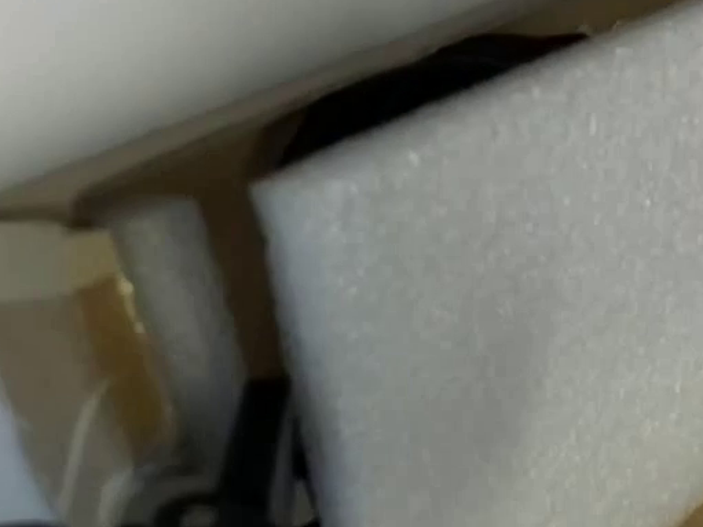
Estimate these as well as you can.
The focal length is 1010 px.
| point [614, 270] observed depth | 18.1 cm. |
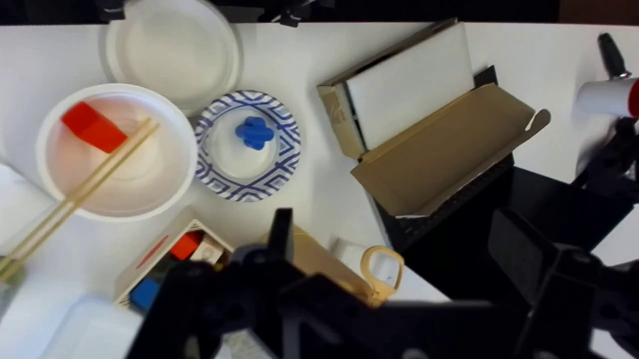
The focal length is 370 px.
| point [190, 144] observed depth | 42.7 cm. |
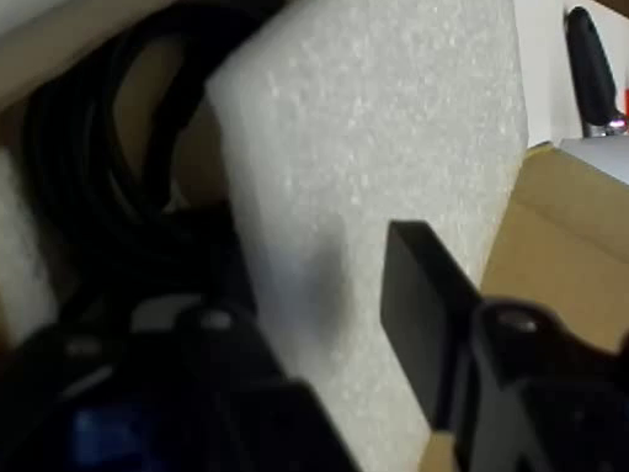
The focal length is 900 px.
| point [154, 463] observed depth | 12.2 cm. |
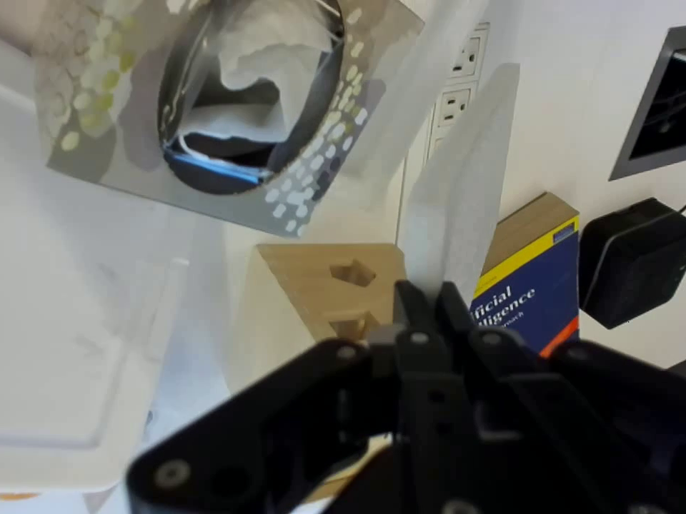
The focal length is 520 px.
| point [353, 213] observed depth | 43.6 cm. |
